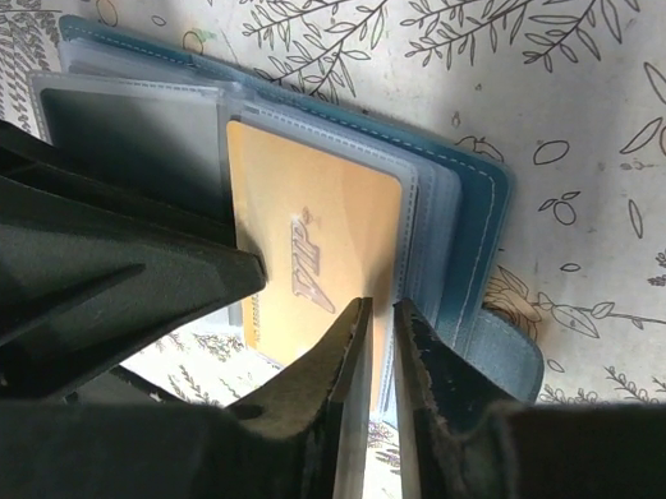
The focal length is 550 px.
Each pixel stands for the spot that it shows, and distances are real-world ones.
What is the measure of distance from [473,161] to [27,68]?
19.4cm

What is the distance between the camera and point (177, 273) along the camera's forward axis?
0.521ft

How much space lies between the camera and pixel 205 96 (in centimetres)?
15.9

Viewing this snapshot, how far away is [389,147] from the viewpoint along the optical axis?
132mm

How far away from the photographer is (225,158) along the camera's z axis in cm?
16.6

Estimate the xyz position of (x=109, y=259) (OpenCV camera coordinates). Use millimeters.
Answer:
(-58, 3, 150)

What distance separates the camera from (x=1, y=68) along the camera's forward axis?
0.797ft

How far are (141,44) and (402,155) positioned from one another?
0.098 metres

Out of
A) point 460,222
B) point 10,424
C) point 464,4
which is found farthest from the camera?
point 460,222

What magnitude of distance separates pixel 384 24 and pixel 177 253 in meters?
0.081

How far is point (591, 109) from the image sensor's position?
103 mm

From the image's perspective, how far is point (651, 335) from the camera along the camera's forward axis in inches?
4.57

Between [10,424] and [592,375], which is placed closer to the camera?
[10,424]

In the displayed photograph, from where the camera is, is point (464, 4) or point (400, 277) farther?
point (400, 277)

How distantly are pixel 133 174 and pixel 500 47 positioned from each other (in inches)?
4.78

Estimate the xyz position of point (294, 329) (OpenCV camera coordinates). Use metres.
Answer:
(-0.012, 0.026, 0.182)

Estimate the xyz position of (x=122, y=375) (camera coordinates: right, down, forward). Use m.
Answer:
(-0.120, 0.073, 0.330)

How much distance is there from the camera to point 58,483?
3.3cm

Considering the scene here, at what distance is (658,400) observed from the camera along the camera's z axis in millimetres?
122

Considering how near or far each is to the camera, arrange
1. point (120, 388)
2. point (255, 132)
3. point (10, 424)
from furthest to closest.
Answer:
point (120, 388) → point (255, 132) → point (10, 424)

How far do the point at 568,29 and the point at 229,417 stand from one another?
0.311 feet

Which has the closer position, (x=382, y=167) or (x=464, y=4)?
(x=464, y=4)

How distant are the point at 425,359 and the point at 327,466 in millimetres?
36
